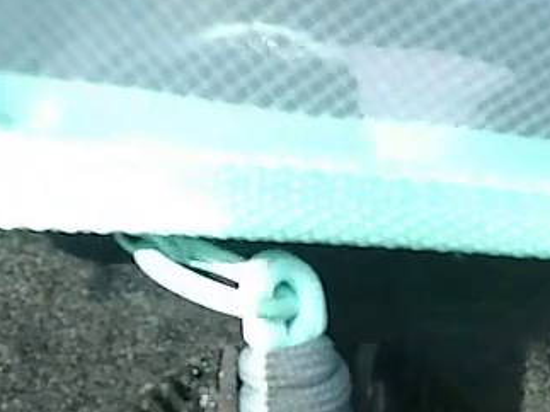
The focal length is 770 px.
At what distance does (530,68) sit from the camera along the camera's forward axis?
4.54 inches

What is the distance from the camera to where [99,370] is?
13.5 cm

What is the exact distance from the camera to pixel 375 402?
0.116 metres

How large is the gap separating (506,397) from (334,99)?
0.059 meters

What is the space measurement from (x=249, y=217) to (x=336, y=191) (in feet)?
0.042

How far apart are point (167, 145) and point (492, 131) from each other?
0.160 feet

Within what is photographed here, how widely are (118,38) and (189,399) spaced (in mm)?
54

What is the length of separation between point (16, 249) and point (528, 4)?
9.0 cm

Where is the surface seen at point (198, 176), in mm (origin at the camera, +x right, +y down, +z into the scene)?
(-11, -4, 108)

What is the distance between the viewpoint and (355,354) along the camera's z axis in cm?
12.6

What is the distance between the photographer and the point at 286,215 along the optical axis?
0.108m

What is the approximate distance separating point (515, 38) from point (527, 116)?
0.012 meters

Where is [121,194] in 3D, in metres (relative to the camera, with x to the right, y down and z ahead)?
(-0.021, -0.001, 0.106)

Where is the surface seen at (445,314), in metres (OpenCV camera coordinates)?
(0.028, 0.018, 0.126)

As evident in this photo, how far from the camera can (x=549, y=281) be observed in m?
0.124

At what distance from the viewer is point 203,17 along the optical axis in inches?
4.40

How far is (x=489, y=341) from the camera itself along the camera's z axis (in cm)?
12.7

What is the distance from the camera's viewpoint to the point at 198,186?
0.108m
